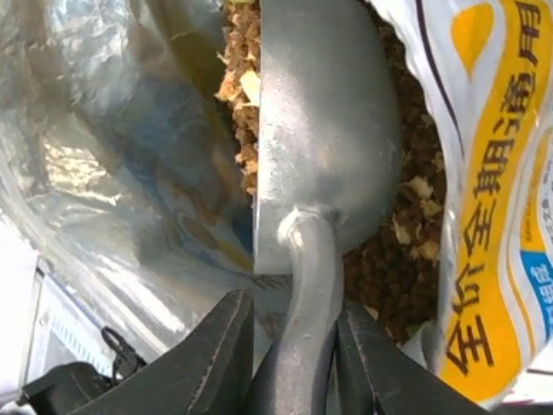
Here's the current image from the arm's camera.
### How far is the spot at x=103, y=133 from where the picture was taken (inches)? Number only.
9.9

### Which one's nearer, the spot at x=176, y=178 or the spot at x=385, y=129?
spot at x=385, y=129

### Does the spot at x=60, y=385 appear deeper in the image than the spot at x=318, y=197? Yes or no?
Yes

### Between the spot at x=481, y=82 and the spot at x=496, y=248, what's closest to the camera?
spot at x=481, y=82

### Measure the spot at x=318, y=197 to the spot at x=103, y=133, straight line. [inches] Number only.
5.0

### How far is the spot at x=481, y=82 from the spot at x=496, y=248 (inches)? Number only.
2.4

